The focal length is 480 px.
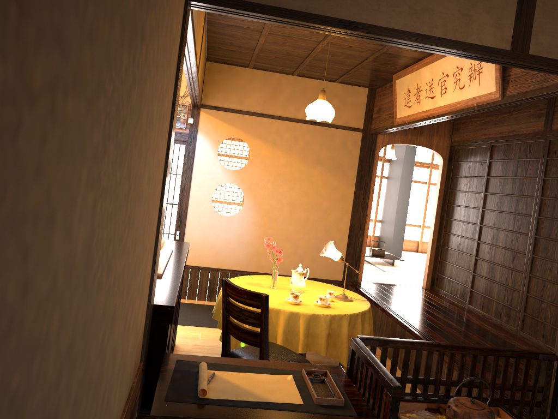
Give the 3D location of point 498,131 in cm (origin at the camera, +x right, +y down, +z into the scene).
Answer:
(253, -73, 557)

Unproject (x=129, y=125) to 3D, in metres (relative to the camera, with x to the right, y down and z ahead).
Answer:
(-0.35, -0.17, 1.14)

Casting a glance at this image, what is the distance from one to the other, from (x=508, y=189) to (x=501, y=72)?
2.12m

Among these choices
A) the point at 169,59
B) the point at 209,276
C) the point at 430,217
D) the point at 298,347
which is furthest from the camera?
the point at 430,217

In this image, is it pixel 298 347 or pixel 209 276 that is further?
pixel 209 276

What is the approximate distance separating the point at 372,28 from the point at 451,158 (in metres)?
4.65

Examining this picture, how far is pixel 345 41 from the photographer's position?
15.0 feet

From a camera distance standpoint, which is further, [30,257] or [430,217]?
[430,217]

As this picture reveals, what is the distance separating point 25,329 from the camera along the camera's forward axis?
0.59 m

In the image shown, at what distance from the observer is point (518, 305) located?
488 centimetres

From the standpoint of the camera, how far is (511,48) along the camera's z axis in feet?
8.23

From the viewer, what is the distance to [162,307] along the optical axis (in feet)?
7.94

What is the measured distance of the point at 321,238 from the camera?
6423 mm

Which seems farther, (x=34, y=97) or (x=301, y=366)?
(x=301, y=366)

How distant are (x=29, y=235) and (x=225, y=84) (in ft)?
19.0

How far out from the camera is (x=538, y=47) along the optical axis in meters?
2.54

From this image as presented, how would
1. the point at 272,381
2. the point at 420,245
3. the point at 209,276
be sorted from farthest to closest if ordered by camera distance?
the point at 420,245, the point at 209,276, the point at 272,381

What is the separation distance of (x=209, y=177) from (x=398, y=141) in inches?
101

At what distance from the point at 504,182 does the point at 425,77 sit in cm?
159

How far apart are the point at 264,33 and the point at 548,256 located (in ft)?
11.2

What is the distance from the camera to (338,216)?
6.44 metres

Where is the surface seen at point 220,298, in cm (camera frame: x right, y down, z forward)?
(-50, 88, 414)

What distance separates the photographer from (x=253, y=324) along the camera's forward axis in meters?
3.05
